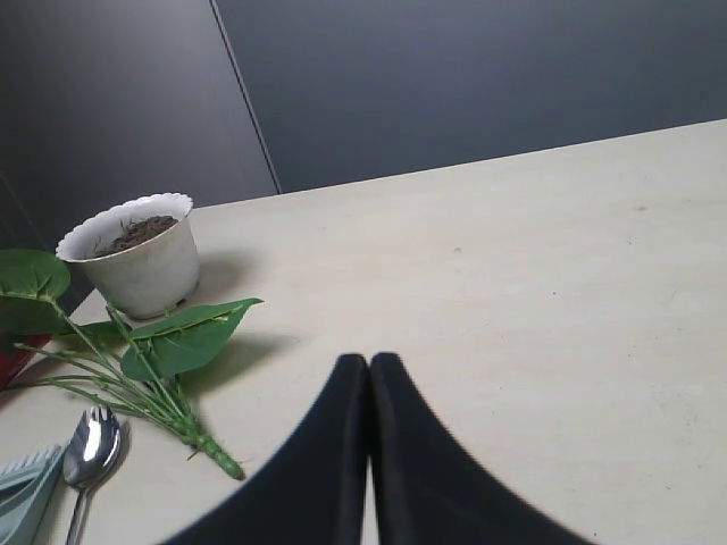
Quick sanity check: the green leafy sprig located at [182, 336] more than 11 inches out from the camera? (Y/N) Y.
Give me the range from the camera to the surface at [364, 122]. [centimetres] 102.7 centimetres.
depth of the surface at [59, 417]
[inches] 18.5 inches.
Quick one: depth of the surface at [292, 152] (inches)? 42.7 inches.
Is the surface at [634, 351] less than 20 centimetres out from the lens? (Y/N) N.
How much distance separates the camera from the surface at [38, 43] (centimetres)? 107.9 centimetres.
